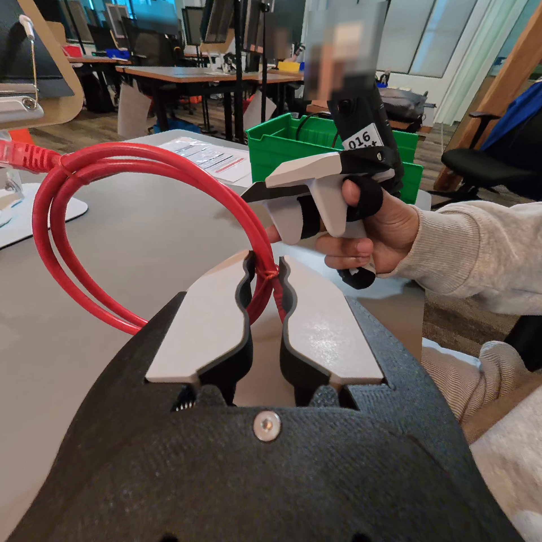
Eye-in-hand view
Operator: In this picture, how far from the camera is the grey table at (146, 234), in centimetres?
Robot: 32.4 centimetres.
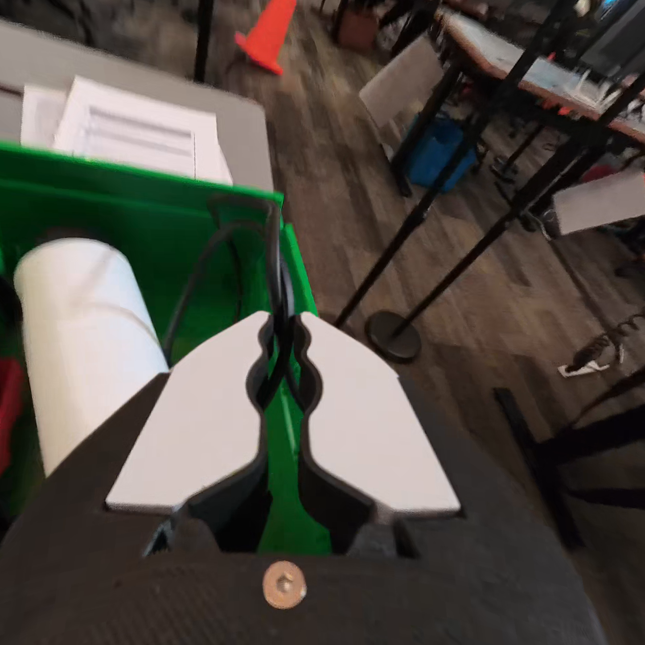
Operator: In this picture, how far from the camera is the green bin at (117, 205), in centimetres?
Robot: 24.8 centimetres.
